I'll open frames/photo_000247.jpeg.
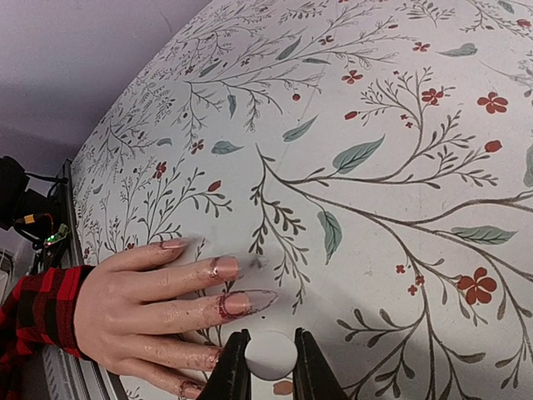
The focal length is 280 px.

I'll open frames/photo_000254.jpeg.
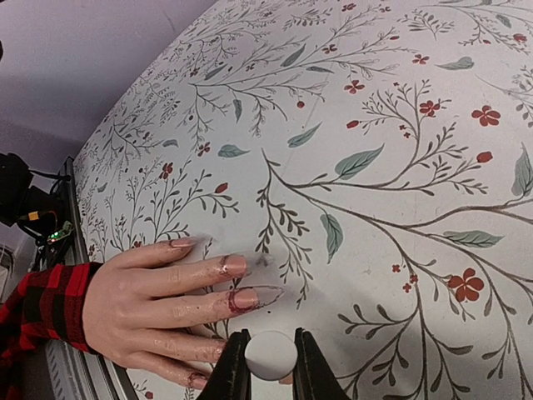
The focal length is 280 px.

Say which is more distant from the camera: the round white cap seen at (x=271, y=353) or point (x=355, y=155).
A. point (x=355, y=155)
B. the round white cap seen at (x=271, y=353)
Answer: A.
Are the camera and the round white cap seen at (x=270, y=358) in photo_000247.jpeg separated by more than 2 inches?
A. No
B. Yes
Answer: B.
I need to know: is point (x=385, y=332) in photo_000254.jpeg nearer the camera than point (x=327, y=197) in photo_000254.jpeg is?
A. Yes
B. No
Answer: A.
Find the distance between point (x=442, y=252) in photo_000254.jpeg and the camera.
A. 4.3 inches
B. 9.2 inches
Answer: A.
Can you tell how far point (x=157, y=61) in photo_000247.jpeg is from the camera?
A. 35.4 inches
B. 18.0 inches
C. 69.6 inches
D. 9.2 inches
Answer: B.
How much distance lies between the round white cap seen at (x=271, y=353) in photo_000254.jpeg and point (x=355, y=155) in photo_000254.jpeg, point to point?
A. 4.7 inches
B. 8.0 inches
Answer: A.
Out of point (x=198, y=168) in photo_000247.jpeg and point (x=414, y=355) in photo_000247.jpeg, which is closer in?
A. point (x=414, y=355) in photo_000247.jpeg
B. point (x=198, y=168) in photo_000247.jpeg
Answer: A.
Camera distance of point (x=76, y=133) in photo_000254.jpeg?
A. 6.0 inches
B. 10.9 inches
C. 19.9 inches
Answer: C.
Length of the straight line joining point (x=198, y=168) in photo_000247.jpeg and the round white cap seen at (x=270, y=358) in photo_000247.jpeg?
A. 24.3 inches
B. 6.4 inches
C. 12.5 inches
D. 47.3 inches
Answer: B.
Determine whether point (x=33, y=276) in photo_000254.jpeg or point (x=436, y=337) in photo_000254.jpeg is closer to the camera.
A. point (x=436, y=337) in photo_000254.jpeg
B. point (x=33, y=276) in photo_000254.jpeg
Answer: A.
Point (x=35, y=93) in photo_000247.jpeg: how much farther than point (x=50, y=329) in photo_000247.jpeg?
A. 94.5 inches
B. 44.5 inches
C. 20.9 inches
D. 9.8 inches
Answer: D.
